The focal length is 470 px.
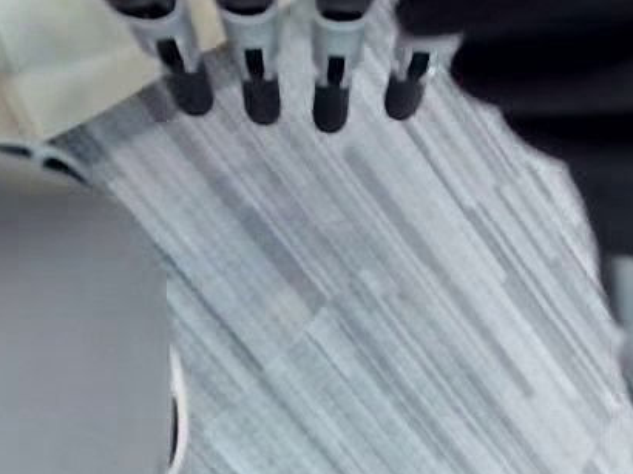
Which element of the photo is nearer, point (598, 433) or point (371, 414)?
point (371, 414)

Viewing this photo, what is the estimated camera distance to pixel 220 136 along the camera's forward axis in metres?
0.62

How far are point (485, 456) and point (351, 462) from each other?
0.25m

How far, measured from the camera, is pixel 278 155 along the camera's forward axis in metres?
0.66

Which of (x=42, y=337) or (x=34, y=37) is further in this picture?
(x=34, y=37)

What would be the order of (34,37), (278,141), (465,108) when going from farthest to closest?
(465,108) > (278,141) > (34,37)

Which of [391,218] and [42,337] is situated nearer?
[42,337]

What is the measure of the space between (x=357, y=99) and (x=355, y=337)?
0.36 metres

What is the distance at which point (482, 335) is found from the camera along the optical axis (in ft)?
2.58

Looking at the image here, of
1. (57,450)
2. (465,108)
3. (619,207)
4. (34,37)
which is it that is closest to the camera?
(619,207)

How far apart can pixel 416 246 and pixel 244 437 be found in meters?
0.37

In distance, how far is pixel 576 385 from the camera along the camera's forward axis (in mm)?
873

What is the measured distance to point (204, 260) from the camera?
1.964 feet

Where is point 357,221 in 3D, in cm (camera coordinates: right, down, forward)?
(6.2, -2.4, 70.4)

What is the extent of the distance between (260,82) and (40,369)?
11.5 centimetres

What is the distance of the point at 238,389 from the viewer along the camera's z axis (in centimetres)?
60.2

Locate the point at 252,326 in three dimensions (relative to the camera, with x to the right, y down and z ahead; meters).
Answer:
(-0.083, 0.116, 0.617)

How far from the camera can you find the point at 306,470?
2.072 feet

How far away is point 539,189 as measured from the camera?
883mm

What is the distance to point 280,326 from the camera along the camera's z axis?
2.079 feet

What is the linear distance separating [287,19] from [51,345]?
645 millimetres

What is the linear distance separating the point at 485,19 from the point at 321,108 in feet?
0.36

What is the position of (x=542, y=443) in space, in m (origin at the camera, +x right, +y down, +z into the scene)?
(0.391, 0.355, 0.820)
